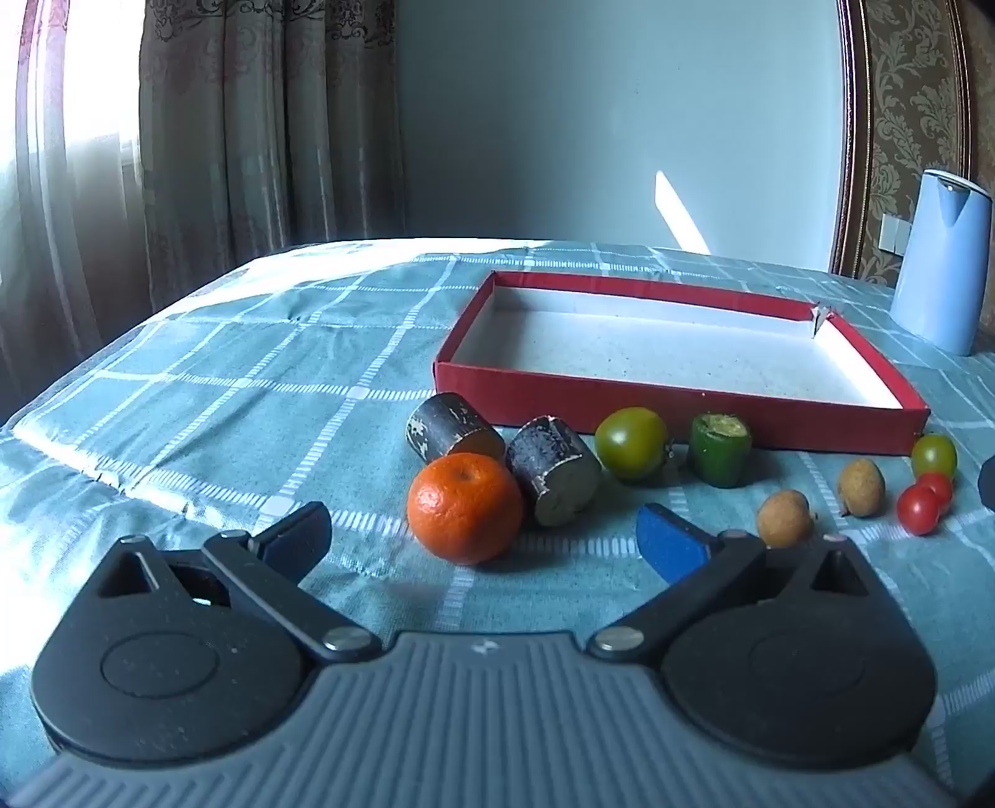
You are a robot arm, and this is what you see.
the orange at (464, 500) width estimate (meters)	0.04
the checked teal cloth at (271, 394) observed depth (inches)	11
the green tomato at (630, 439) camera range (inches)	8
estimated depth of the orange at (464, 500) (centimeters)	16
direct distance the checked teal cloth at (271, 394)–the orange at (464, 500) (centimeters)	18
